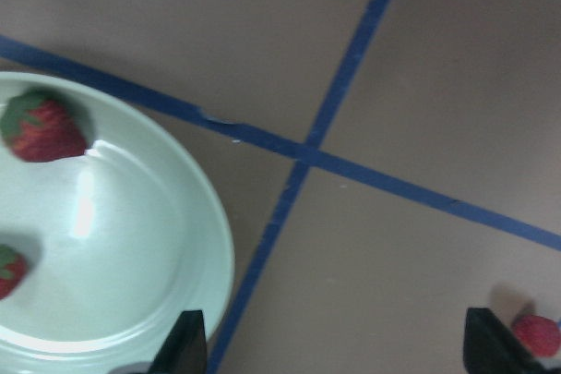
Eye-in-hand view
Which side of the frame, right or left, is free of the plate seen at (120,229)?
right

Is it true that the part of the plate seen at (120,229) is anywhere but the right half of the image?
yes

To grab the strawberry seen at (40,132), should the operator jog the gripper to the right or left, as seen in the camera image?
left

